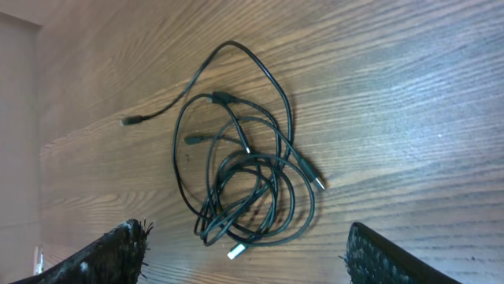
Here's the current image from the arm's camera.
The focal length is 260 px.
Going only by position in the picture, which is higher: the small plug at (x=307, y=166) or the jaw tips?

In the picture, the small plug at (x=307, y=166) appears higher than the jaw tips.

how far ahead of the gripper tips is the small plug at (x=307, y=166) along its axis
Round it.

Close to 0.16 meters.

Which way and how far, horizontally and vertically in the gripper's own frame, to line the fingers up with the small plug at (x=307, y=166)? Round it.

Shift 0.06 meters to the right and 0.07 meters down.

